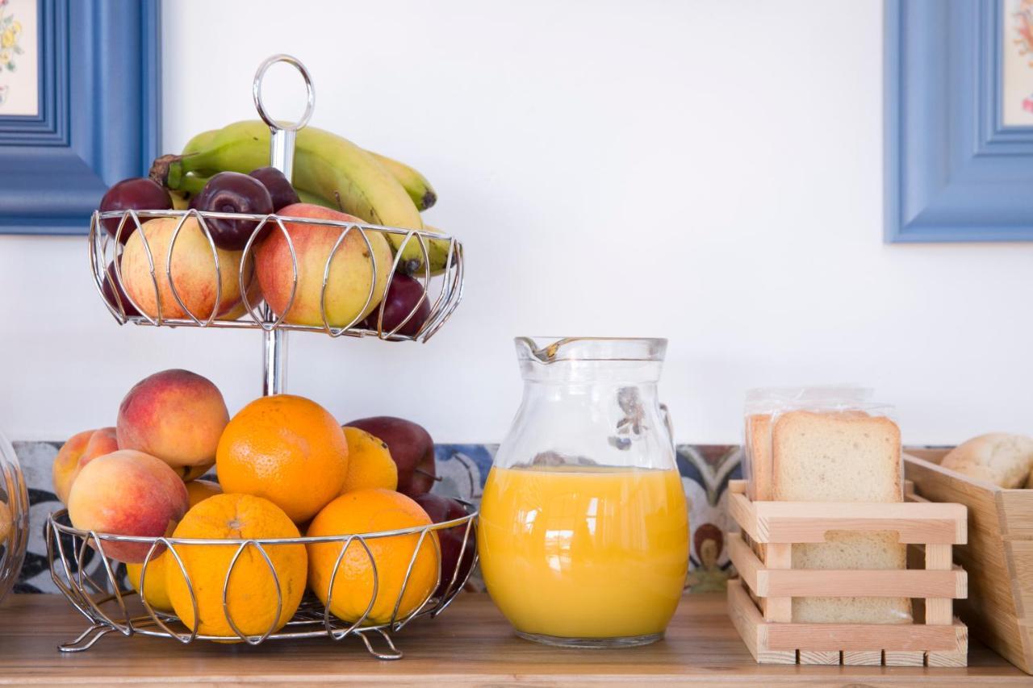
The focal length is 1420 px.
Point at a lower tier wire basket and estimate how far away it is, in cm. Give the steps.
Location: (288, 615)
Endpoints: (59, 587), (465, 581)
Size in pixels = √((465 − 59)² + (587 − 581)²) = 406 px
Real size ≈ 24.0 cm
Distance from the camera = focal length × real size / size in pixels = 1420 × 24.0 / 406 = 83.9 cm
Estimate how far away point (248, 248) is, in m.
0.81
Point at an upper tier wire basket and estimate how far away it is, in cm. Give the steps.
Location: (297, 281)
Endpoints: (92, 256), (461, 278)
Size in pixels = √((461 − 92)² + (278 − 256)²) = 370 px
Real size ≈ 21.6 cm
Distance from the camera = focal length × real size / size in pixels = 1420 × 21.6 / 370 = 82.9 cm
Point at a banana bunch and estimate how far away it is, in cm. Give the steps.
Location: (318, 180)
Endpoints: (157, 159), (446, 239)
Size in pixels = √((446 − 157)² + (239 − 159)²) = 300 px
Real size ≈ 19.5 cm
Distance from the camera = focal length × real size / size in pixels = 1420 × 19.5 / 300 = 92.3 cm
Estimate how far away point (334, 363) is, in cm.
104.3
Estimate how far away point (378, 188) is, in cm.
89.7
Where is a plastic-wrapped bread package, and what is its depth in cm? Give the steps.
Location: (830, 472)
Endpoints: (804, 389), (871, 623)
Size in pixels = √((871 − 804)² + (623 − 389)²) = 243 px
Real size ≈ 14.8 cm
Distance from the camera = focal length × real size / size in pixels = 1420 × 14.8 / 243 = 86.5 cm
